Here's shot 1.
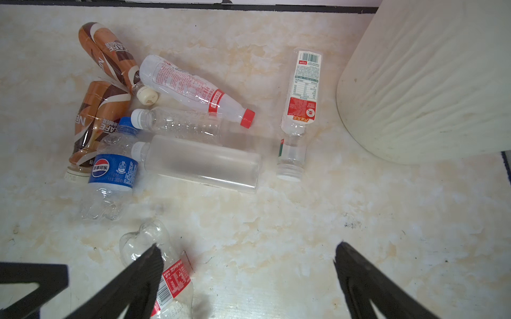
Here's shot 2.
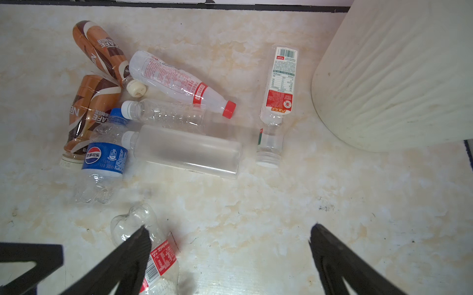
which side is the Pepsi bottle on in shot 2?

Left.

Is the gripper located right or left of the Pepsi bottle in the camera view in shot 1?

Right.

